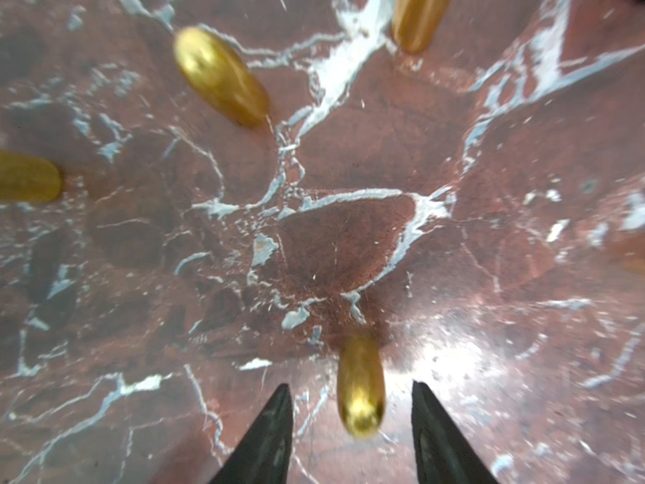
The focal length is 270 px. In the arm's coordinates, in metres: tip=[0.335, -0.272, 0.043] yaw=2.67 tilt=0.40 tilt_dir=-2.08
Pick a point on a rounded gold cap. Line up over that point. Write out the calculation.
Rounded gold cap: at (360, 389)
Spot straight below the gripper: (352, 394)
Error right in the image ~ 0.003 m
Error up in the image ~ 0.003 m
Image right, in the arm's axes = (cos(yaw), sin(yaw)) = (cos(2.67), sin(2.67)) = (-0.891, 0.454)
Image up, in the arm's axes = (-sin(yaw), cos(yaw)) = (-0.454, -0.891)
Move = error right * image right + error up * image up = 0.003 * (-0.891, 0.454) + 0.003 * (-0.454, -0.891) = (-0.004, -0.001) m
New position = tip + move = (0.335, -0.272) + (-0.004, -0.001) = (0.331, -0.273) m
Length of the move = sqrt((-0.004)**2 + (-0.001)**2) = 0.004 m
Lined up to begin with (within 0.02 m)? 0.004 < 0.02, so yes
